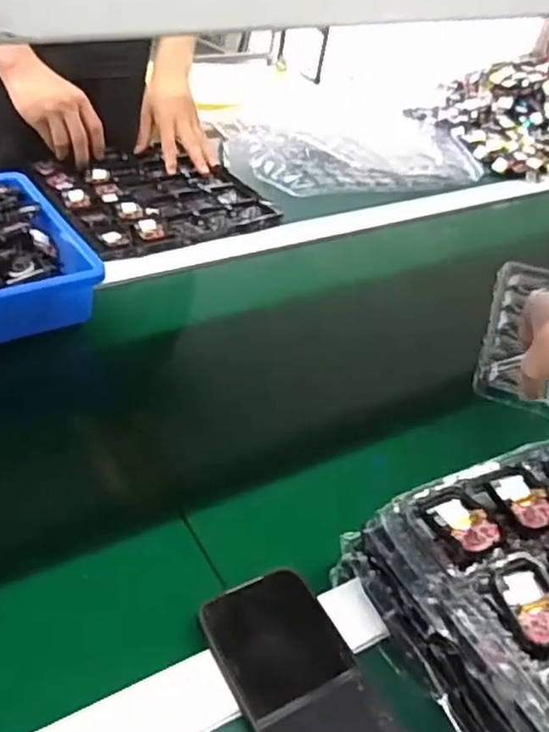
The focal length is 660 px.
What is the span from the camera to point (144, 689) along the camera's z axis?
1.275ft

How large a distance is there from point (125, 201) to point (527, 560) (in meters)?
0.631

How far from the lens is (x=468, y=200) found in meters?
1.031

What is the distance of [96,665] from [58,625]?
3.6cm

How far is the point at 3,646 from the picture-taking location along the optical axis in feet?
1.377

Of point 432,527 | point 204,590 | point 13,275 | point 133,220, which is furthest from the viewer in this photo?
point 133,220

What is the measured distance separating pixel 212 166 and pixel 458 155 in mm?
366

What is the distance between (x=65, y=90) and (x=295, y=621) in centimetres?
70.8

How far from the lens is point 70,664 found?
1.395 ft

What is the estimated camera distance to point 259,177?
0.955 m

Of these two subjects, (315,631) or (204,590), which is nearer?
(315,631)

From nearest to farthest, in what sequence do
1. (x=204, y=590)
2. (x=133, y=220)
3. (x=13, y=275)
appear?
1. (x=204, y=590)
2. (x=13, y=275)
3. (x=133, y=220)

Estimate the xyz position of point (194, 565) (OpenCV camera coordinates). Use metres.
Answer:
(-0.059, 0.142, 0.470)

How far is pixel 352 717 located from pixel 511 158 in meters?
0.934

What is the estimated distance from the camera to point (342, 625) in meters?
0.444

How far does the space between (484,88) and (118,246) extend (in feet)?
2.464

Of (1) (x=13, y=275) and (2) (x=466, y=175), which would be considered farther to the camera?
(2) (x=466, y=175)

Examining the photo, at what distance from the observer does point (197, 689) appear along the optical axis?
15.44 inches

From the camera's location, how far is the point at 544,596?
0.388m

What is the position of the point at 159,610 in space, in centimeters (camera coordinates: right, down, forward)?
(-8.0, 16.8, 45.0)

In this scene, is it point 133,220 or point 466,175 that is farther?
point 466,175

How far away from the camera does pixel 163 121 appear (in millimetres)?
922

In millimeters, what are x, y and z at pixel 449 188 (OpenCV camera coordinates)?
(246, -259, 993)
